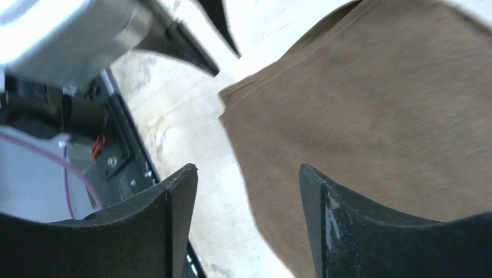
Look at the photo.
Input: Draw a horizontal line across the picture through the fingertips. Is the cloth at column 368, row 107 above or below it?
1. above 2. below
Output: 1
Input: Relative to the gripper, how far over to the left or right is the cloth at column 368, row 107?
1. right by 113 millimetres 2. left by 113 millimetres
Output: 1
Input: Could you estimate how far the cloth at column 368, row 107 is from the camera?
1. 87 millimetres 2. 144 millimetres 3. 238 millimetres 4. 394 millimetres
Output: 3
